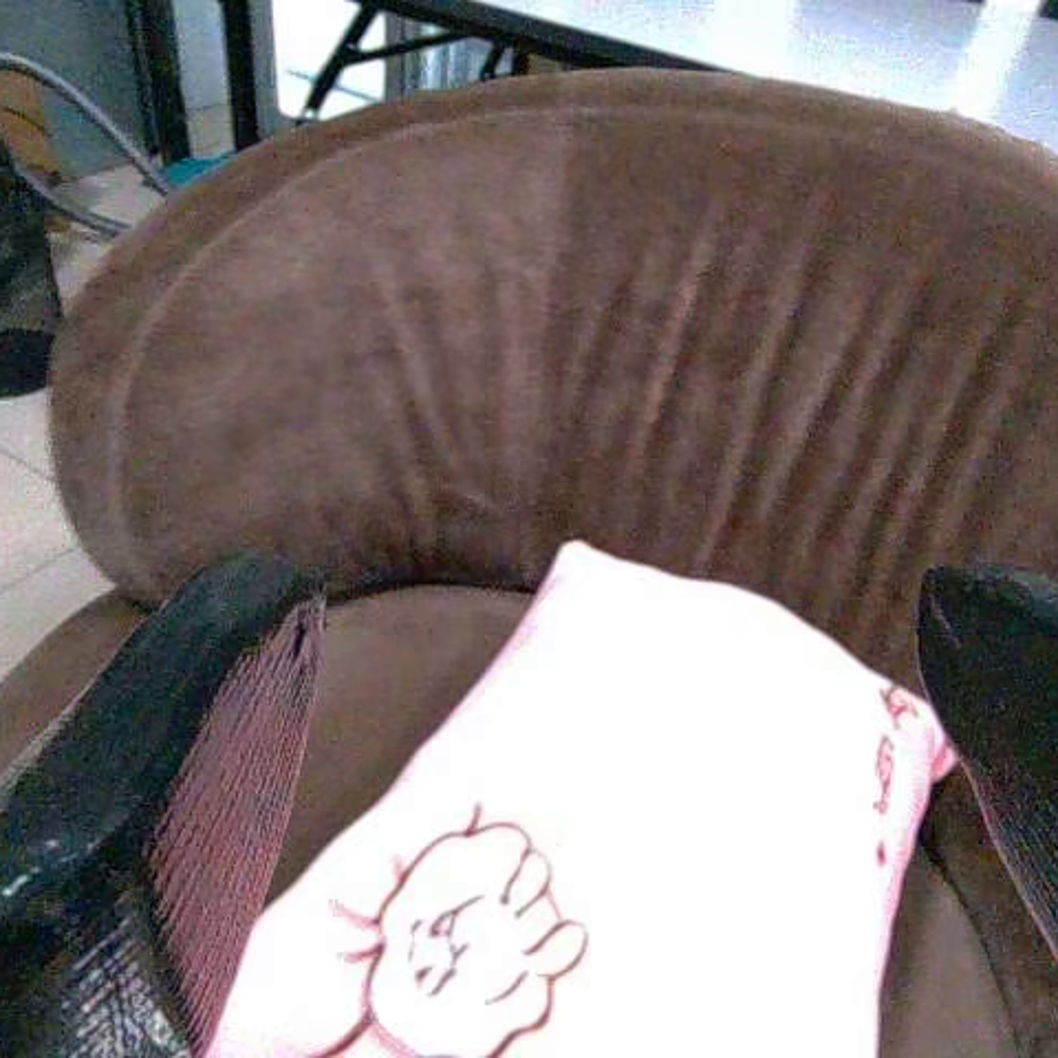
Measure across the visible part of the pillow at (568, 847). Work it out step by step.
Physical size ≈ 21.7 cm
Edges: (384, 797), (888, 934)
Size in pixels = √((888 - 384)² + (934 - 797)²) = 522 px
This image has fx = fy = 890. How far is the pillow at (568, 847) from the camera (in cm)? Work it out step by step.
Distance from the camera = focal length × physical size / size in pixels = 890 × 21.7 / 522 = 37.0 cm
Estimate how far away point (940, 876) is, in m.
0.519
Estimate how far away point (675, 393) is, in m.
0.565
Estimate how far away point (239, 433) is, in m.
0.540
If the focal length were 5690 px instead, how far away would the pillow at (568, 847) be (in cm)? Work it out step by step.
Distance from the camera = focal length × physical size / size in pixels = 5690 × 21.7 / 522 = 236.5 cm
